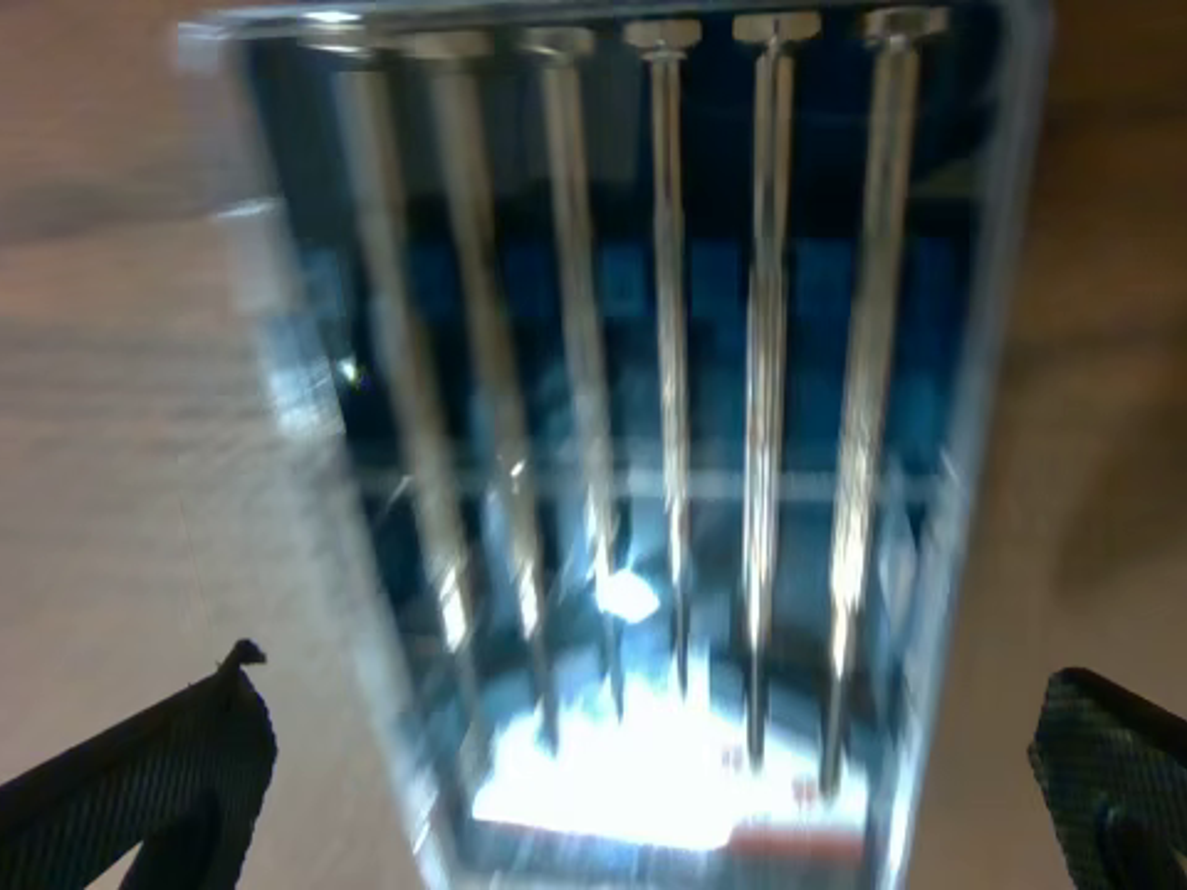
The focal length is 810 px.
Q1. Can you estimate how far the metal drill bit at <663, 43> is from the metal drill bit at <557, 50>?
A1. 0.010 meters

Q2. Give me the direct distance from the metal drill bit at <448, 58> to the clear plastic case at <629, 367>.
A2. 0.036 meters

